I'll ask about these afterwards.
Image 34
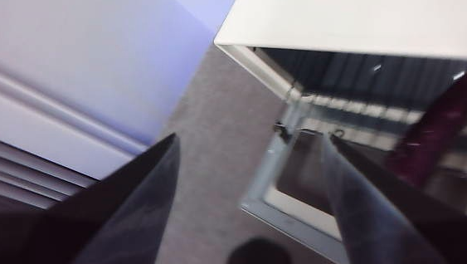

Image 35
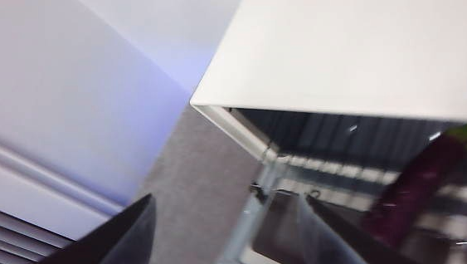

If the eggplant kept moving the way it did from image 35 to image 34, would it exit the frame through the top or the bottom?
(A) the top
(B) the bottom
A

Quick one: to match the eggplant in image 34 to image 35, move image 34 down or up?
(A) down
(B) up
A

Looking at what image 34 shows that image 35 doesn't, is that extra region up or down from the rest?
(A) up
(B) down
B

